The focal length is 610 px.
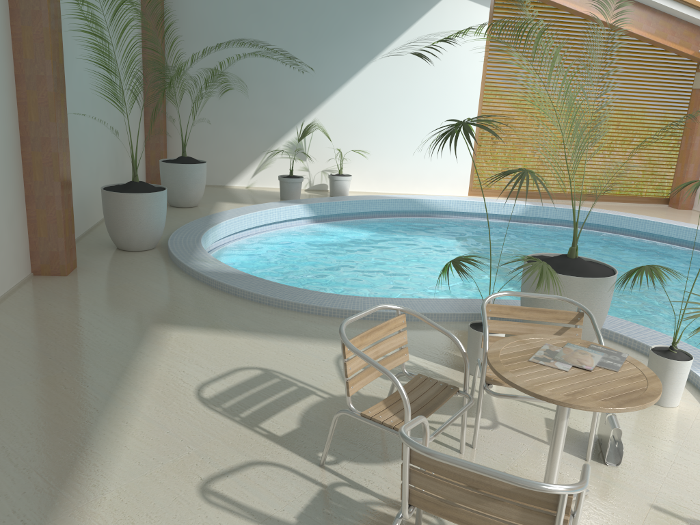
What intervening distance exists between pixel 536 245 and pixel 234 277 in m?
5.20

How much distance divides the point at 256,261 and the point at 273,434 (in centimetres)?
419

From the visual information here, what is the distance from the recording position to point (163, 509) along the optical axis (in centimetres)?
261

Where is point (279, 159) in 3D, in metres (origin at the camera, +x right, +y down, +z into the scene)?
(-1.24, -1.81, 10.65)

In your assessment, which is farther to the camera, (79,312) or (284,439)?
(79,312)

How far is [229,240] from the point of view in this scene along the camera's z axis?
26.6 feet

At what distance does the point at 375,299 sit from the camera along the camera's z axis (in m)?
5.17

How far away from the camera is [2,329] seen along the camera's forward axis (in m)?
4.29

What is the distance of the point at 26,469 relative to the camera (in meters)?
2.81

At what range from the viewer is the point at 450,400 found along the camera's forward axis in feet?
12.2

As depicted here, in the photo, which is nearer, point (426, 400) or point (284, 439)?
point (426, 400)

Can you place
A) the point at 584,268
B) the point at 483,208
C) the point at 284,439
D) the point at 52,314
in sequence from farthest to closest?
the point at 483,208
the point at 52,314
the point at 584,268
the point at 284,439

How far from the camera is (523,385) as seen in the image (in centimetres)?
237

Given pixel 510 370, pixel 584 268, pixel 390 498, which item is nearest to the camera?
pixel 510 370

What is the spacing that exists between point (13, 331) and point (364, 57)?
7718 millimetres

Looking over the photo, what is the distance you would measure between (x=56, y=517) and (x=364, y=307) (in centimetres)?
286

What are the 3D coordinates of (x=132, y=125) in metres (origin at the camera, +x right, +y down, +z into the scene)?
(-3.27, -2.07, 9.14)

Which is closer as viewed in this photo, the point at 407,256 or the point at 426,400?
the point at 426,400

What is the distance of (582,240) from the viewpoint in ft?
31.1

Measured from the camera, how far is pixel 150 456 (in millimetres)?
2968

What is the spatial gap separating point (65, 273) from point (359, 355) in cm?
386

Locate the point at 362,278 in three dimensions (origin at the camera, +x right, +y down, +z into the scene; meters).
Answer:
(0.14, 0.18, 6.86)

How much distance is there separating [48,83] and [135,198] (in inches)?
55.8
